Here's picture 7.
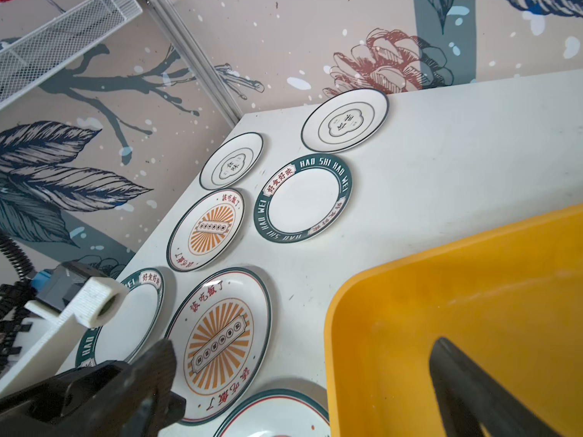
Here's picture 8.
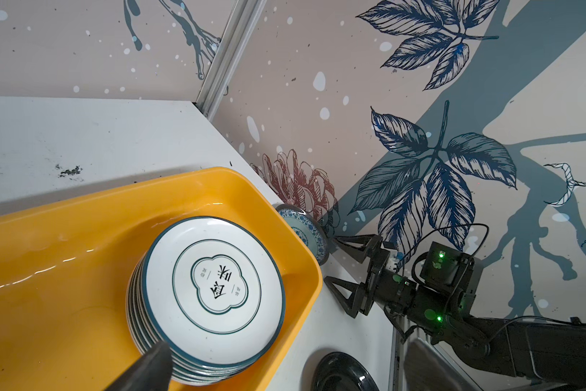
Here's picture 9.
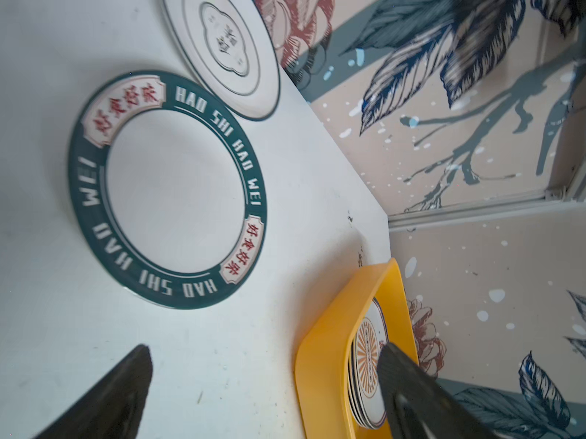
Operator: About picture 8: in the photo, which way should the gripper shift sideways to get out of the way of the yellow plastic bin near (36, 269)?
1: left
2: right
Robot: 2
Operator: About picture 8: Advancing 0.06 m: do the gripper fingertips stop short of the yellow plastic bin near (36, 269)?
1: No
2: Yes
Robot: 2
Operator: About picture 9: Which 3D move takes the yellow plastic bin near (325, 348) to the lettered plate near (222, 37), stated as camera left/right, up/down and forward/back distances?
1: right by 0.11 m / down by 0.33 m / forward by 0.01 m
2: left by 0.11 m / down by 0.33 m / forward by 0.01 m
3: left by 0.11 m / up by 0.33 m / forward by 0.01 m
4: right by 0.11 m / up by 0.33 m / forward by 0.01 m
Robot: 3
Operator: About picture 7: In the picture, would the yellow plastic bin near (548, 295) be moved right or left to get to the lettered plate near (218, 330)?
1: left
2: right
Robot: 1
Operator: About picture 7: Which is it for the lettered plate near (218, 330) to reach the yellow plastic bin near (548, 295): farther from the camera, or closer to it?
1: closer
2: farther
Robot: 1
